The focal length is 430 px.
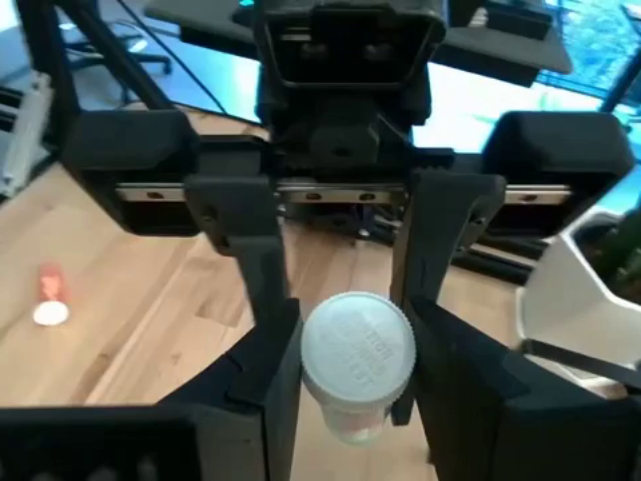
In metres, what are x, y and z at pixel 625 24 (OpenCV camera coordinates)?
(1.790, -1.267, 2.535)

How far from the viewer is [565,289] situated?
1.290 feet

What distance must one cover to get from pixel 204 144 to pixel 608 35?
326.1cm

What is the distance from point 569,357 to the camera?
0.249 m

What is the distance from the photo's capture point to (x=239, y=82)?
77.6 centimetres

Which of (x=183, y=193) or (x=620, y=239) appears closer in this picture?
(x=183, y=193)

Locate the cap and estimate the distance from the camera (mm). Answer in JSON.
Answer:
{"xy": [359, 350], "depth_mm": 95}

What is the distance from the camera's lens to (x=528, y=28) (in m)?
0.767

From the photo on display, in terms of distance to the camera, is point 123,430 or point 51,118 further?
point 51,118

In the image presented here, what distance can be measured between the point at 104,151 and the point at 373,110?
8.7 centimetres

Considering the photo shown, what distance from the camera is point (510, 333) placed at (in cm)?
47.4

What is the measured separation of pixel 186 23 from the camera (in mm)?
794

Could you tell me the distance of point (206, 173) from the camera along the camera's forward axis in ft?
0.451

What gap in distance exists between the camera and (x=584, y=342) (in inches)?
15.42

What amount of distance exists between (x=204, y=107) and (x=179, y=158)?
0.606 metres

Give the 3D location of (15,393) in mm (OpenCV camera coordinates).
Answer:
(-252, 126, 351)

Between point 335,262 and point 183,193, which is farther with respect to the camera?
point 335,262

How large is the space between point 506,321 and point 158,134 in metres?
0.455
